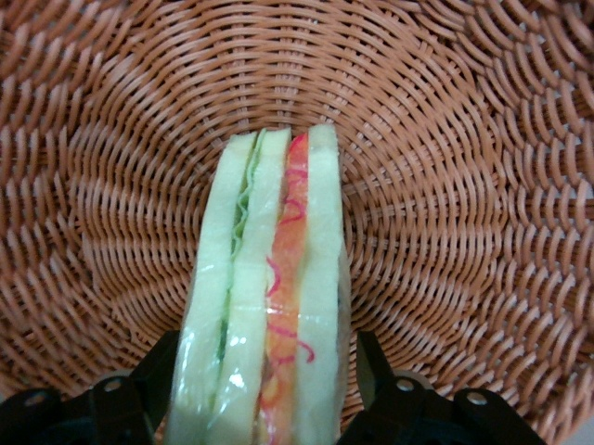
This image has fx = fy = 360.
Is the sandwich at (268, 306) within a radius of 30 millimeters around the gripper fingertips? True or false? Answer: False.
